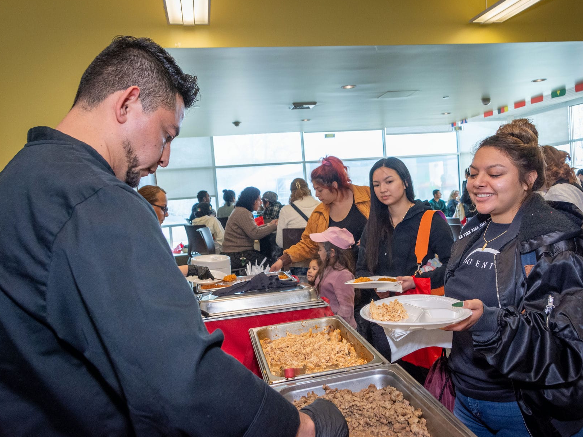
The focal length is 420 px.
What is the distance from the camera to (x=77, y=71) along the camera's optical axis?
3.36m

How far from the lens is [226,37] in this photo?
360 centimetres

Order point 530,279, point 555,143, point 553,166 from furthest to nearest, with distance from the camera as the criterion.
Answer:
point 555,143 → point 553,166 → point 530,279

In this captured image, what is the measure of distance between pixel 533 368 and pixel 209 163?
34.9ft

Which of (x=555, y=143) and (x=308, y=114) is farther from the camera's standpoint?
(x=555, y=143)

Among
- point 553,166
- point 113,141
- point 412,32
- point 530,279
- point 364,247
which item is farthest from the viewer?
point 412,32

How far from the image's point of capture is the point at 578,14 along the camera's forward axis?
4.11m

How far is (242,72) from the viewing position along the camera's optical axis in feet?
15.9

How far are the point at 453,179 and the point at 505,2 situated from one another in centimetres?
977

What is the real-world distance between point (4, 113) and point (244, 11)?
2.00 m

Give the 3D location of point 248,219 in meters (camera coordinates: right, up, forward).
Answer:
(-0.43, -0.01, 4.27)

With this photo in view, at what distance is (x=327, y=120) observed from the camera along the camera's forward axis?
938 cm

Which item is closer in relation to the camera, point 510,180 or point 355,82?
point 510,180

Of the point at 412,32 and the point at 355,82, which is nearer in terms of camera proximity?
the point at 412,32

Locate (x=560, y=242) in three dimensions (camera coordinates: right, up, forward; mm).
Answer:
(752, -67, 1152)

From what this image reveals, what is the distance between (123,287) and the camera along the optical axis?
0.62 m

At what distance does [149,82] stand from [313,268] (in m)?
1.78

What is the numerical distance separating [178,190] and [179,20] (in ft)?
25.6

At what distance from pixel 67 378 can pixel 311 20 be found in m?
3.64

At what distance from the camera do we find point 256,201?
4.62m

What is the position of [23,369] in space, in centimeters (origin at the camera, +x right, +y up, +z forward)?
(-42, -24, 68)

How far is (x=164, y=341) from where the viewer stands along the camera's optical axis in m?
0.62

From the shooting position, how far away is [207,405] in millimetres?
637
